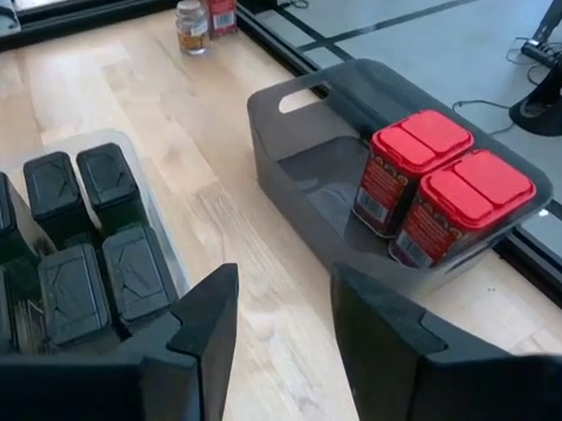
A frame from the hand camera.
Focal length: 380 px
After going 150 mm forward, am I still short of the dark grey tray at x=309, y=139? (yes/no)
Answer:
yes
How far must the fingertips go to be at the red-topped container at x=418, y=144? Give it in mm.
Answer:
202
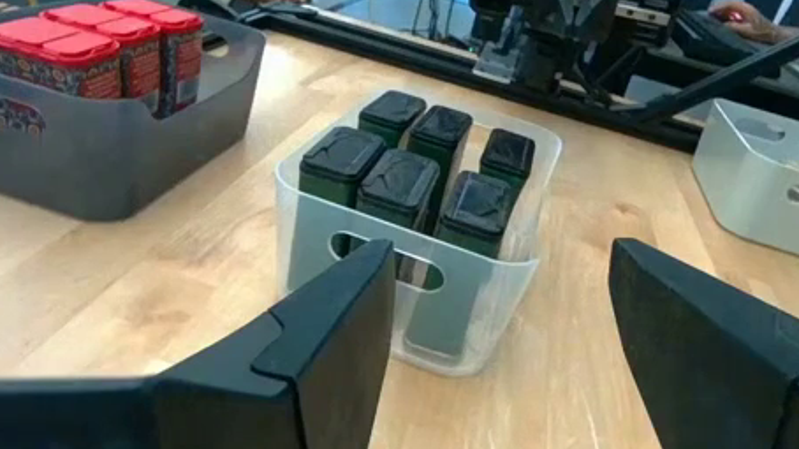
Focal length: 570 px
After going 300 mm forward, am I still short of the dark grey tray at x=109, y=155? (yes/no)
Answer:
no
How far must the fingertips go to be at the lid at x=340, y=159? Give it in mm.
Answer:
196
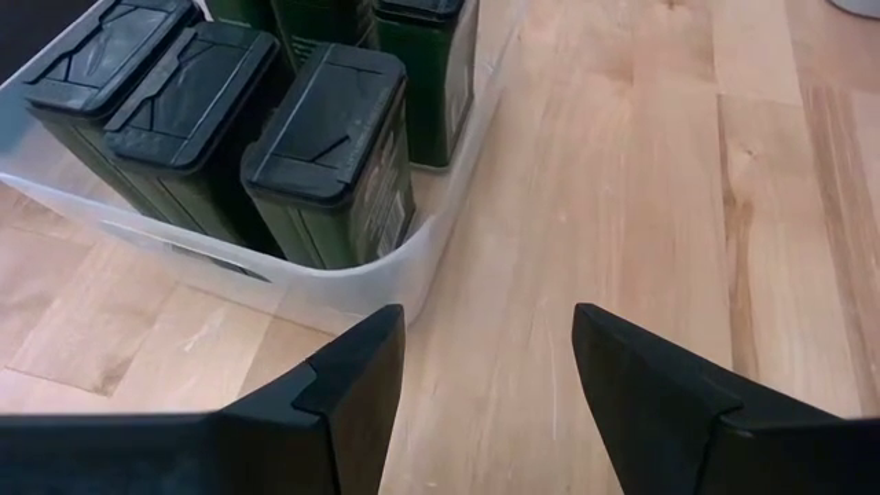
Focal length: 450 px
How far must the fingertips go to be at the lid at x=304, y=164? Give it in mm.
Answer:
62
